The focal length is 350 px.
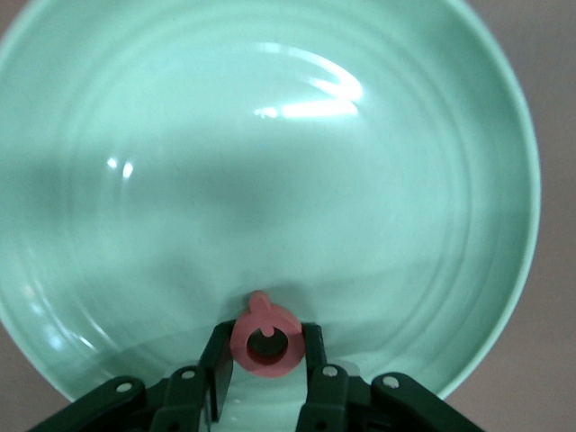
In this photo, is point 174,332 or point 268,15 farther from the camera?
point 174,332

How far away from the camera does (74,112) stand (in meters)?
0.127

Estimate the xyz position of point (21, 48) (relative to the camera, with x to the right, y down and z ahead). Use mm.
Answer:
(-82, -52, 106)

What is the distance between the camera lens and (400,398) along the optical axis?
0.100 meters

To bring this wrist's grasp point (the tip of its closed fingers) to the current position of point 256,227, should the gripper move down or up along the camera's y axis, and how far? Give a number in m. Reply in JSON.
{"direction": "up", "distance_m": 0.056}

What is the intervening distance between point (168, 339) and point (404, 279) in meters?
0.108

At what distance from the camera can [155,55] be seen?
126 mm

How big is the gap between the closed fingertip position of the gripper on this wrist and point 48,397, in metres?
0.109

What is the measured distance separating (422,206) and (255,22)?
0.096 m

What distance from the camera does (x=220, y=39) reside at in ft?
0.413

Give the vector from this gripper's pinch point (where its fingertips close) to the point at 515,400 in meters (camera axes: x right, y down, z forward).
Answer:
(0.124, 0.032, 0.010)

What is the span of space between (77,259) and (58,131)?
52mm

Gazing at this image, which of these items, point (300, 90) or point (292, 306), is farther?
point (292, 306)

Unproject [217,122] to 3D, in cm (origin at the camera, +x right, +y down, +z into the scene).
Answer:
(-2.8, -3.7, 13.4)

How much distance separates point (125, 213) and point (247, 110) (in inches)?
2.57

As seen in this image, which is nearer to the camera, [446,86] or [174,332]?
[446,86]

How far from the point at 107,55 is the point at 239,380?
144 millimetres

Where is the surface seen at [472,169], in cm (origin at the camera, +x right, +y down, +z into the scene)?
(7.0, -1.8, 13.2)

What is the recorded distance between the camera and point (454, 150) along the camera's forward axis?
0.437 ft

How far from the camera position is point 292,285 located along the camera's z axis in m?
0.152

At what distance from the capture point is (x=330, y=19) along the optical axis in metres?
0.121

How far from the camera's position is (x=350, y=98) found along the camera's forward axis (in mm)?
133

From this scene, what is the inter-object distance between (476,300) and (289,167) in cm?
9.2

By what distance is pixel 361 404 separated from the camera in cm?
10.6

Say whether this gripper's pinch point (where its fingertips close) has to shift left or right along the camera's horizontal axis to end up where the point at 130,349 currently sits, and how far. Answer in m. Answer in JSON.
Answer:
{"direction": "left", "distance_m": 0.060}
